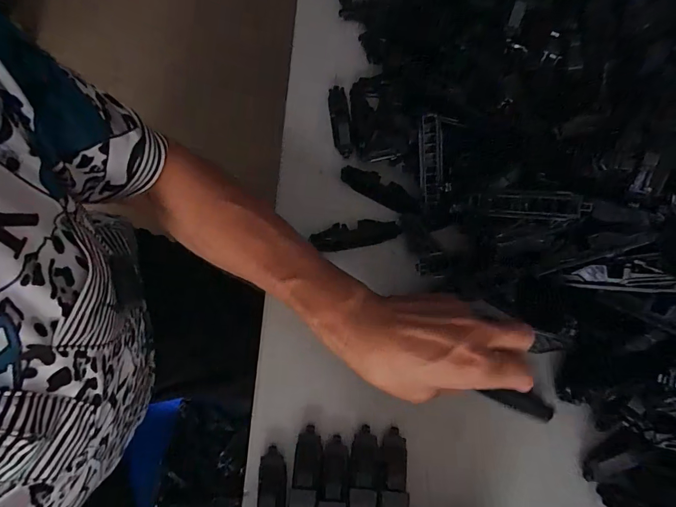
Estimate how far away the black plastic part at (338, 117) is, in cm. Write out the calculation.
Endpoints: (335, 85), (346, 158)
Real size ≈ 7.4 cm
Size in the image = sqrt((346 - 335)^2 + (158 - 85)^2) = 74 px
Focal length ≈ 390 px
Depth = focal length * real size / size in the image = 390 * 7.4 / 74 = 39.0 cm
